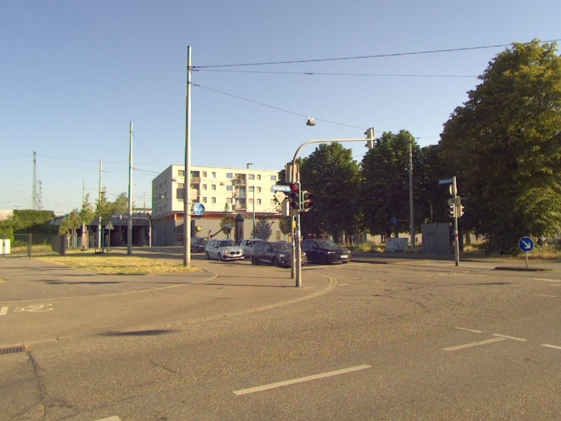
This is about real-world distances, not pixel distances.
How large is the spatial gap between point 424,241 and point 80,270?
1152 inches

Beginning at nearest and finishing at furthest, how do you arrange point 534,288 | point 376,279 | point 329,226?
point 534,288, point 376,279, point 329,226

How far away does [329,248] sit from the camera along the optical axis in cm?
2457

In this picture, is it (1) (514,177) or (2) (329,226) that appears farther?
(2) (329,226)

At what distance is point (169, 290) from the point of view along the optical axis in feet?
39.2

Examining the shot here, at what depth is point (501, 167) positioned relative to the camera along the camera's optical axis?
110 feet

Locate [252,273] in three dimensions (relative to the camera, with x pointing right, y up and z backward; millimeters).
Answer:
(-1064, -2330, -16471)

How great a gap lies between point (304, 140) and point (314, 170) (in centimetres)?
3729

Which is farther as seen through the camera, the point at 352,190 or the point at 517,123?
the point at 352,190

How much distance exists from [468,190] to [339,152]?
20952 mm

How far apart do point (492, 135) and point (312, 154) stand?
26875 millimetres

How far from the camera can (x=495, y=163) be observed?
3105cm

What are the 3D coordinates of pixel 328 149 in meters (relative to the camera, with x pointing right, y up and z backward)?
(6.27, 7.53, -55.62)

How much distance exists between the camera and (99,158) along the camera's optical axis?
166 feet

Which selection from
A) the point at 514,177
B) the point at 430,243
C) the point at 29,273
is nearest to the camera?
the point at 29,273

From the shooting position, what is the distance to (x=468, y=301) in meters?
9.30

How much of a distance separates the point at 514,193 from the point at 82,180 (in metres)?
60.0

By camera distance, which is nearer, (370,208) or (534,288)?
(534,288)

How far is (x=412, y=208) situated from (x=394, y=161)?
5.80 m

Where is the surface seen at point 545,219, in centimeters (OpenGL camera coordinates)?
(1892, -58, -3069)

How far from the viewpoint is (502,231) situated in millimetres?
32830

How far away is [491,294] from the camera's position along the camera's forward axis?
399 inches

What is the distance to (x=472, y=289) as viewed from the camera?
1116 cm
